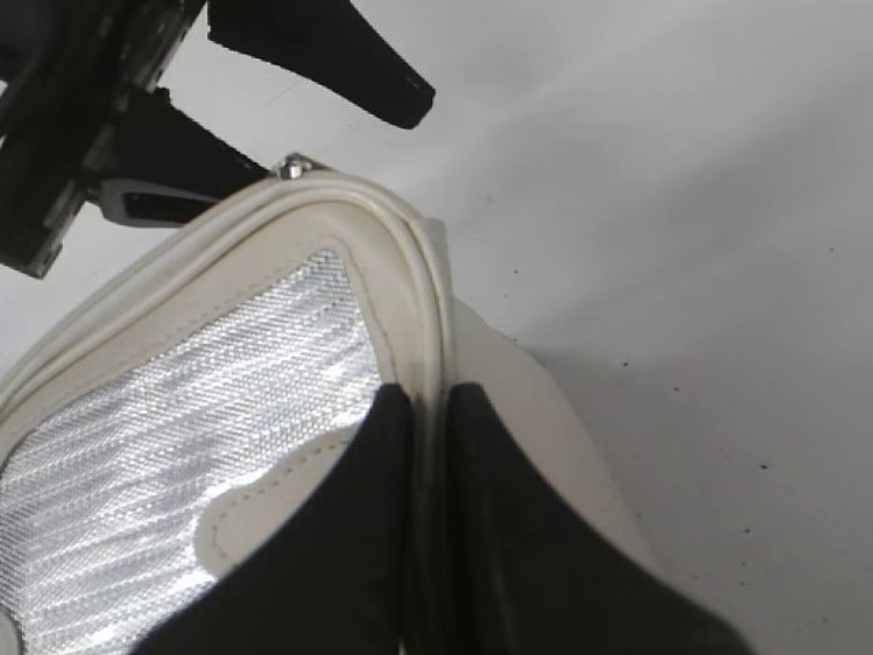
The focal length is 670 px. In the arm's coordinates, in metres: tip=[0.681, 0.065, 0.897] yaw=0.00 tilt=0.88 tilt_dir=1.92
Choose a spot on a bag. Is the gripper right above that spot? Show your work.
Bag: pixel (206, 396)
Where the gripper would land: (564, 500)
Offset right in the picture: about -0.053 m
Offset up in the picture: about 0.014 m
Picture right, in the arm's axes = (cos(yaw), sin(yaw)) = (cos(0.00), sin(0.00)) = (1.000, 0.000)
Picture up, in the arm's axes = (-sin(yaw), cos(yaw)) = (0.000, 1.000)
Move = offset right * picture right + offset up * picture up = -0.053 * (1.000, 0.000) + 0.014 * (0.000, 1.000) = (-0.053, 0.014) m
Target = tip + move = (0.681, 0.065) + (-0.053, 0.014) = (0.628, 0.079) m
Distance to move = sqrt((-0.053)^2 + 0.014^2) = 0.055 m
Lined up (within 0.02 m)? 0.055 >= 0.02, so no
